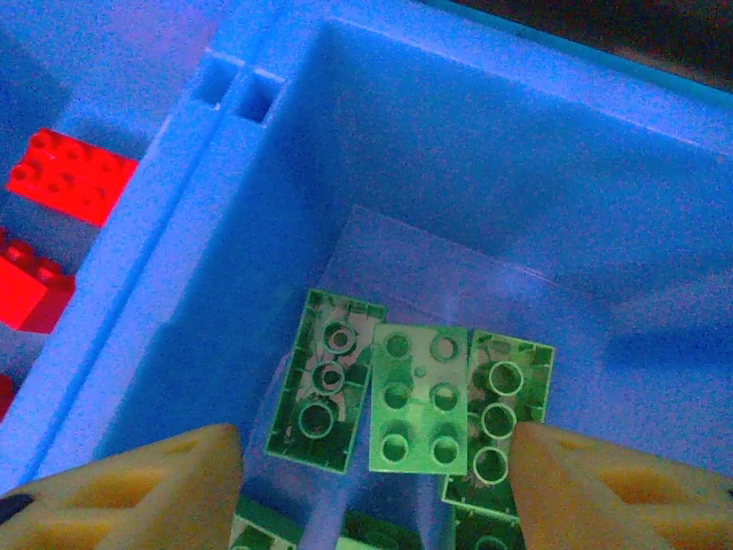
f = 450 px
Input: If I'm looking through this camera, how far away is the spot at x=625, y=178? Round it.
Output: About 11 centimetres
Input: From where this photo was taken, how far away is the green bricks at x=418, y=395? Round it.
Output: About 14 centimetres
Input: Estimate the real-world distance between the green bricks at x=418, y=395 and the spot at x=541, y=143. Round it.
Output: About 8 centimetres
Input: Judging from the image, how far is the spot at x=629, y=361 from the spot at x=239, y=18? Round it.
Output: About 17 centimetres
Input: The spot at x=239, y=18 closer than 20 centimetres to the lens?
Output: Yes
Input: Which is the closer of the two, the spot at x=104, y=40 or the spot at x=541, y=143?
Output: The spot at x=541, y=143
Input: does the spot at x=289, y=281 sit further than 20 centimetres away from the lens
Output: No
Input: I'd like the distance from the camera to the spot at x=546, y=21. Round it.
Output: About 23 centimetres
